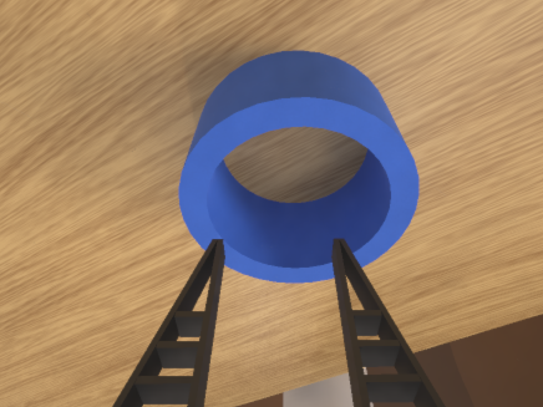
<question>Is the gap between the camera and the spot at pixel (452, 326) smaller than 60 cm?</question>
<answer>Yep</answer>
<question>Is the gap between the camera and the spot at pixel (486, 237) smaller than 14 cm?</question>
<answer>Nope</answer>
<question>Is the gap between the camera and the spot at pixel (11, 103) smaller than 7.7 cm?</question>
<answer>Nope</answer>
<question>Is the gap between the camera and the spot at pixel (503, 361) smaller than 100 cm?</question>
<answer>Yep</answer>
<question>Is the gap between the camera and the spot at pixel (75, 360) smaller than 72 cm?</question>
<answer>Yep</answer>
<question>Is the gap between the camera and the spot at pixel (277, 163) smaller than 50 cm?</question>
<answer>Yep</answer>
